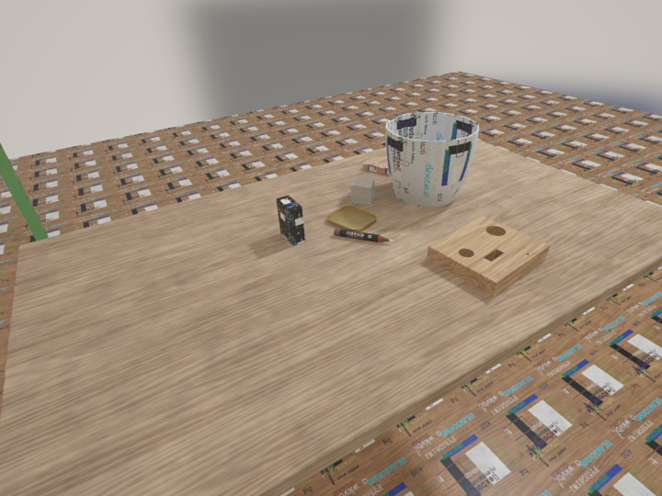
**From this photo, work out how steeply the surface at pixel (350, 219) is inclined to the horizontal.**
About 0°

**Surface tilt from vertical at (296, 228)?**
About 1°

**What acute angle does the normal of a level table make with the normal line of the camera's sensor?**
About 56°

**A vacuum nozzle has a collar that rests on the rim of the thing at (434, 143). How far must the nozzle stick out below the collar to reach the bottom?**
About 16.6cm

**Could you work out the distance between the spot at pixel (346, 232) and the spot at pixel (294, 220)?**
About 11.3cm

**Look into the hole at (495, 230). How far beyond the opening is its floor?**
About 1.7cm

